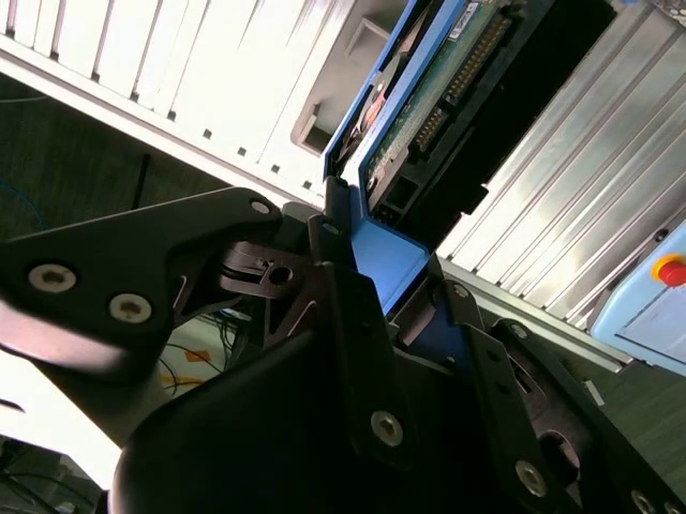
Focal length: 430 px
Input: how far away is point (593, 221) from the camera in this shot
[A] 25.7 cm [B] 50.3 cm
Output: B
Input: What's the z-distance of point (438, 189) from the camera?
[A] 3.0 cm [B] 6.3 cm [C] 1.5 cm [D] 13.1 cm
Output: D
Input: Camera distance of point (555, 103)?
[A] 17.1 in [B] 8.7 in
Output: A
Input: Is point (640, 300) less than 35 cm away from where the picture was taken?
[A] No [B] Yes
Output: A
